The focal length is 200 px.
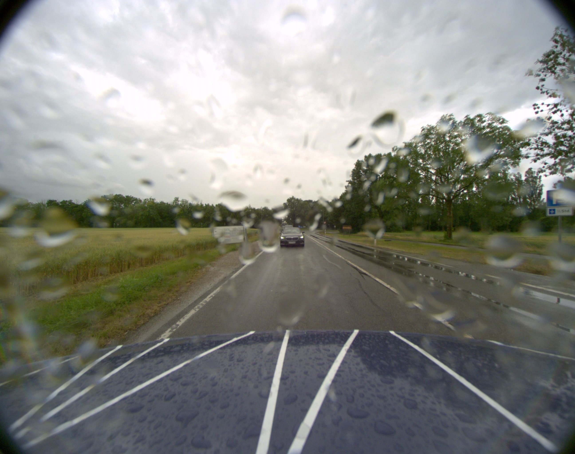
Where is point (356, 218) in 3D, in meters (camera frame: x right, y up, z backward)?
(15.49, 2.55, -45.87)

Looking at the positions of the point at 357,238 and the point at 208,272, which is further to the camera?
the point at 357,238

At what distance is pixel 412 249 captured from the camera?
14973 millimetres

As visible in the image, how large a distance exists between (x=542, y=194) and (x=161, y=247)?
661 inches

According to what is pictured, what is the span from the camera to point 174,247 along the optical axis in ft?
39.7

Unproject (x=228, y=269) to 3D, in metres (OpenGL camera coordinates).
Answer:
(-2.50, -1.66, -8.44)

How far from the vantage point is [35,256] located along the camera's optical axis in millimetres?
7436

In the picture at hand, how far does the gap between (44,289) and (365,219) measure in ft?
146

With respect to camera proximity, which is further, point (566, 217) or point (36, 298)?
point (566, 217)

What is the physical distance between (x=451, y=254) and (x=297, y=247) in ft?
32.6

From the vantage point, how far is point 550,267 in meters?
8.57

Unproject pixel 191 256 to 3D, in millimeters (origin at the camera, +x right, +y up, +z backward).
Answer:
(-6394, -1787, -13326)

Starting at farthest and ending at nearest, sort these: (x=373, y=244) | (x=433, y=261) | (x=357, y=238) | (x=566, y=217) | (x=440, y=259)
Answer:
1. (x=357, y=238)
2. (x=373, y=244)
3. (x=440, y=259)
4. (x=433, y=261)
5. (x=566, y=217)

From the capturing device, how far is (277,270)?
762 cm

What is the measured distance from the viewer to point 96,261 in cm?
720

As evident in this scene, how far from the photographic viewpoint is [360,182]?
120 ft

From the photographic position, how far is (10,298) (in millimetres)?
5102

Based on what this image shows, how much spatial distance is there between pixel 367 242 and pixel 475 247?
846 centimetres

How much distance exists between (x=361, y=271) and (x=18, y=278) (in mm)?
9954

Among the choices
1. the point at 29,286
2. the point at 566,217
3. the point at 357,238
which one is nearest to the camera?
the point at 29,286

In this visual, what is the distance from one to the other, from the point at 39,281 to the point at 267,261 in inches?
280

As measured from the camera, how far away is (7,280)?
5.20m

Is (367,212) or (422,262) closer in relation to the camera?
(422,262)
